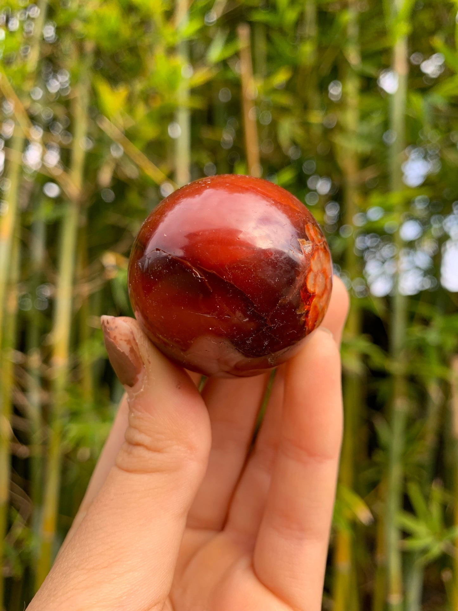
Give your best guess for how wide the carnelian sphere at (229,276) is. (in inches) A rough figure will do.
Width-wise, the carnelian sphere at (229,276) comes in at 2 inches.
Give me the range from the camera to the carnelian sphere at (229,276). (in inches) A rough figure will do.
The carnelian sphere at (229,276) appears at a camera distance of 5 inches.
